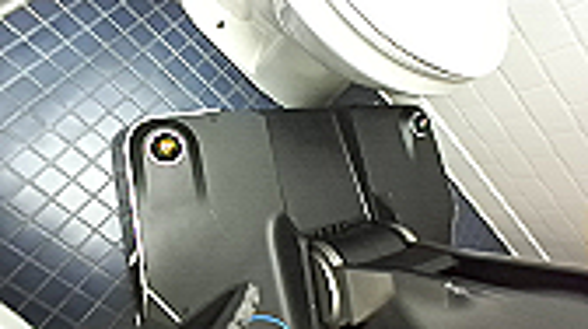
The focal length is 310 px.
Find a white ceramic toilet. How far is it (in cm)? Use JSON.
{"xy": [411, 47], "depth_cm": 45.5}
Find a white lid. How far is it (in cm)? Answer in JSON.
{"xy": [449, 33], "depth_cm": 48.7}
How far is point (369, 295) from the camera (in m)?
0.39
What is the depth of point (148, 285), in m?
0.41
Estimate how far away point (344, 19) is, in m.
0.45
